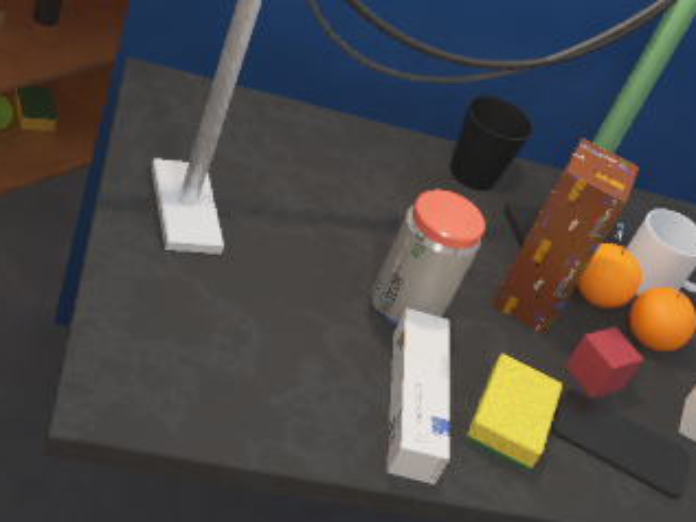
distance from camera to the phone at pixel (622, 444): 120 centimetres
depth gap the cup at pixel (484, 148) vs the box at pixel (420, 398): 30 centimetres
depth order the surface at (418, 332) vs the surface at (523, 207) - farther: The surface at (523, 207)
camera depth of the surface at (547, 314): 128 centimetres
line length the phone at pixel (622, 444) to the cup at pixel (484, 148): 40 centimetres
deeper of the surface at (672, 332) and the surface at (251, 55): The surface at (251, 55)
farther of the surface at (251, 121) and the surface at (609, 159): The surface at (251, 121)
